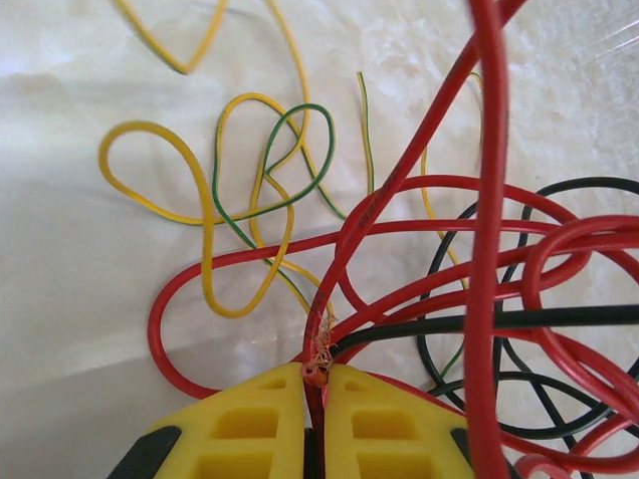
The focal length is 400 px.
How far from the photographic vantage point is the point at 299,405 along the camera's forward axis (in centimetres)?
7.2

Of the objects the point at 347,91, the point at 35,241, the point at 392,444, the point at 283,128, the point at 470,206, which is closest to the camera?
the point at 392,444

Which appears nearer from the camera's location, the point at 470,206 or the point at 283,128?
the point at 283,128

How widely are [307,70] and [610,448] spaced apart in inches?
10.52

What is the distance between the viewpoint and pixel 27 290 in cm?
9.0

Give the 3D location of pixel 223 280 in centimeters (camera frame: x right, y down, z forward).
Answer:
(-2.9, 1.2, 11.7)

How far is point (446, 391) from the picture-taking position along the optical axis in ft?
0.518

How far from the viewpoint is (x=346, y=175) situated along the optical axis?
0.496 ft

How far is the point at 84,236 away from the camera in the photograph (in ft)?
0.323

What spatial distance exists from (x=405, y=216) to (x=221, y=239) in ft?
0.267

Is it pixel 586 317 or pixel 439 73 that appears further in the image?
pixel 439 73

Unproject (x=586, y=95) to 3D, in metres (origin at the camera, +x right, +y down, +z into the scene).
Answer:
(0.202, -0.109, 0.301)

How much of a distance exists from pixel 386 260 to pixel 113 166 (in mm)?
100

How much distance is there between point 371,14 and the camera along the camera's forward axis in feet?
0.578

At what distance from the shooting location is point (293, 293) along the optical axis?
0.130 meters

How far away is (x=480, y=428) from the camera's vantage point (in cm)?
4.9

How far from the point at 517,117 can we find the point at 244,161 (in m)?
0.184

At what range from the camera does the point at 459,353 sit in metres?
0.169

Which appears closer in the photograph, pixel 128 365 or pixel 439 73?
pixel 128 365

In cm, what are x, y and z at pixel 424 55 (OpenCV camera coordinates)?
(5.1, -9.0, 19.3)

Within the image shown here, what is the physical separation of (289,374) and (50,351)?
2.25 inches

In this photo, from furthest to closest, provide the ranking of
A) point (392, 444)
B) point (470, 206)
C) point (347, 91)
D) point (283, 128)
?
point (470, 206) > point (347, 91) > point (283, 128) > point (392, 444)

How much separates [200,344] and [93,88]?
0.076m
